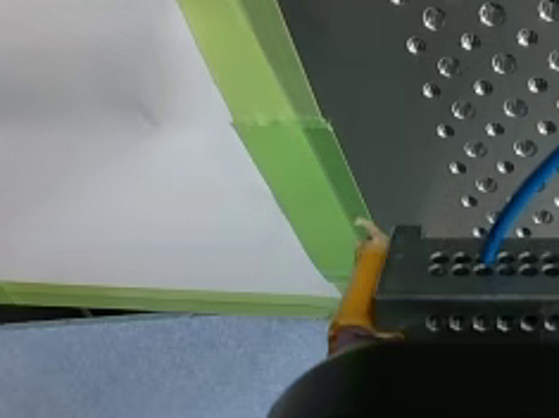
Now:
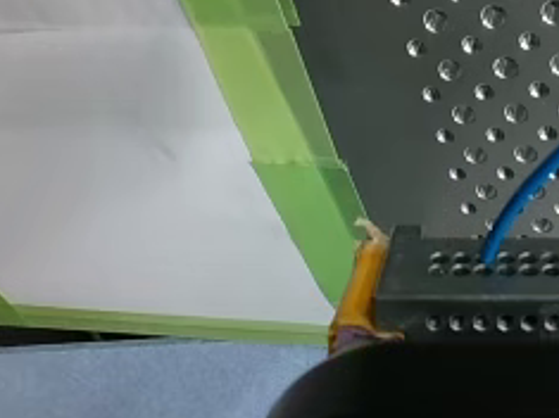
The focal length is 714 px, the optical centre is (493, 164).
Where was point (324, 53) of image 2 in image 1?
[304, 3]
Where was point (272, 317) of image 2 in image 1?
[262, 288]
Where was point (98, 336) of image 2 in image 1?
[88, 311]
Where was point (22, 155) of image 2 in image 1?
[0, 123]
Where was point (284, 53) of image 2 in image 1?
[262, 4]
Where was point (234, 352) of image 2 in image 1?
[225, 326]
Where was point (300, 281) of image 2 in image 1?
[289, 250]
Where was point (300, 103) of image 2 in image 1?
[281, 58]
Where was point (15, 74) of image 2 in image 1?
out of view
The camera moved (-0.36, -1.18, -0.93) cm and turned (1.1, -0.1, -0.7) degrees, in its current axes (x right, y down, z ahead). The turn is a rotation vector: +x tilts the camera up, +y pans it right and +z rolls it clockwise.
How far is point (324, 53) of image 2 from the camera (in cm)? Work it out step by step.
Match in image 1: (304, 3)
Lens distortion: small
With the camera's turn undone = (304, 3) rotated by (-1.1, 0.1, 0.7) degrees = (308, 15)
Parallax in y = 15 - 53 = -38 px
Pixels from centre = 15 - 164 = -149 px
Depth = (focal length × move down - pixels from centre × move ahead) / parallax = (714 × (-1.18) - (-149) × (-0.93)) / (-38) = (-842.52 - 138.57) / (-38) = -981.09 / (-38) = 25.8 cm
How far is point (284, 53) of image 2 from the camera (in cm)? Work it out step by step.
Match in image 1: (262, 4)
Lens distortion: small
With the camera's turn undone = (262, 4) rotated by (-1.1, 0.1, 0.7) degrees = (266, 16)
Parallax in y = 16 - 53 = -37 px
Pixels from centre = 16 - 164 = -148 px
Depth = (focal length × move down - pixels from centre × move ahead) / parallax = (714 × (-1.18) - (-148) × (-0.93)) / (-37) = (-842.52 - 137.64) / (-37) = -980.16 / (-37) = 26.5 cm
